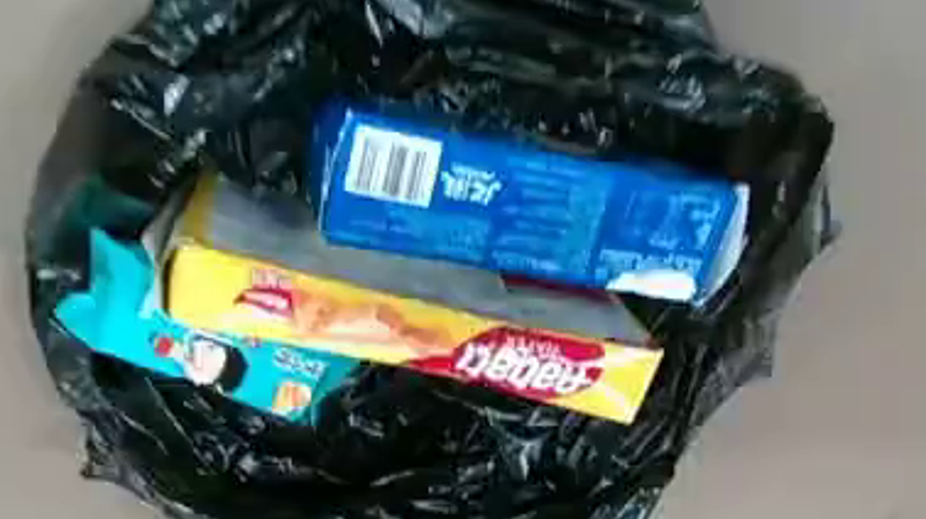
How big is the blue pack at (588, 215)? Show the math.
Actual span ~ 19.2 cm
Edge pixels: (312, 167), (742, 243)
Span in pixels = sqrt((742 - 312)**2 + (243 - 167)**2) = 437 px
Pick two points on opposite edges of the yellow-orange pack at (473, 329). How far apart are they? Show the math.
Actual span ~ 20.3 cm
Edge pixels: (170, 243), (650, 380)
Span in pixels = sqrt((650 - 170)**2 + (380 - 243)**2) = 499 px
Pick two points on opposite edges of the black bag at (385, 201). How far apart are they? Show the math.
Actual span ~ 31.5 cm
Edge pixels: (143, 19), (691, 433)
Span in pixels = sqrt((691 - 143)**2 + (433 - 19)**2) = 687 px
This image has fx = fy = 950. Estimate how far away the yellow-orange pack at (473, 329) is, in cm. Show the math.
Depth = focal length * actual span / span in pixels = 950 * 20.3 / 499 = 38.6 cm
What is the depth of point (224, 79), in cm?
36.9
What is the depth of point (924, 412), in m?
0.565
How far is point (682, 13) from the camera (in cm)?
39.5
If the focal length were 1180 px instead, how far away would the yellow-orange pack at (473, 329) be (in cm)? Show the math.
Depth = focal length * actual span / span in pixels = 1180 * 20.3 / 499 = 48.0 cm
